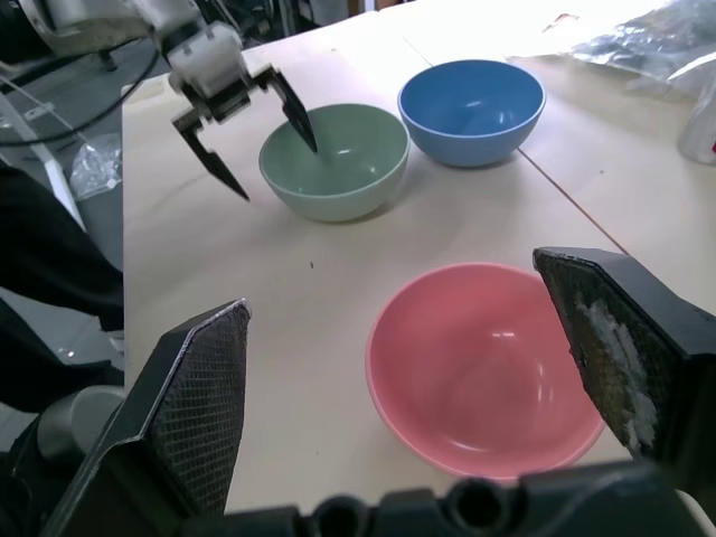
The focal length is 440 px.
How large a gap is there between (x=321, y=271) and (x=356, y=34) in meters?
0.466

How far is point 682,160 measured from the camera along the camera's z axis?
1.283 feet

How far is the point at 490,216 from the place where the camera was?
0.384 meters

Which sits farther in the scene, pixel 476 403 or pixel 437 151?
pixel 437 151

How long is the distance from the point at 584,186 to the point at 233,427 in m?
0.395

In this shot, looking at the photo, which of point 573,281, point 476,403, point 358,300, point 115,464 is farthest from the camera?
point 358,300

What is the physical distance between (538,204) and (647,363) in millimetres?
350

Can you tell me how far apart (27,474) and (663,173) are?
0.610m

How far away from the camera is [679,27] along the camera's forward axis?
44.4 cm

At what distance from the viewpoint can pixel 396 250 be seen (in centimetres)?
37.1

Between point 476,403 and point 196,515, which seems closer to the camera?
point 196,515

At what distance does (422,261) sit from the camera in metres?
0.361

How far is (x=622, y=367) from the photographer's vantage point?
0.070 m

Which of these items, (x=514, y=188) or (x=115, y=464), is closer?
(x=115, y=464)

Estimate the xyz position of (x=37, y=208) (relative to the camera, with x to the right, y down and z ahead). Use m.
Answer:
(-0.637, -0.121, 0.882)

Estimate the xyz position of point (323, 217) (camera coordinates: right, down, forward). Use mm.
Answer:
(-24, -44, 380)

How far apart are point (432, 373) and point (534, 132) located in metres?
0.294

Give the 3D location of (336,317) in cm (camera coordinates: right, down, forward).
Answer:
(-1.2, 3.7, 33.5)

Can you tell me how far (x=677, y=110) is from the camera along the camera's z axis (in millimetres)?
434

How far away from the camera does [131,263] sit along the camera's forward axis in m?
0.406

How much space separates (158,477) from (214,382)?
0.020 meters

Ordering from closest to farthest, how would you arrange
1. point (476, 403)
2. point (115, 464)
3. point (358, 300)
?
point (115, 464), point (476, 403), point (358, 300)

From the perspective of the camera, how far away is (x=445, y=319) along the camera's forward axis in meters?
0.288
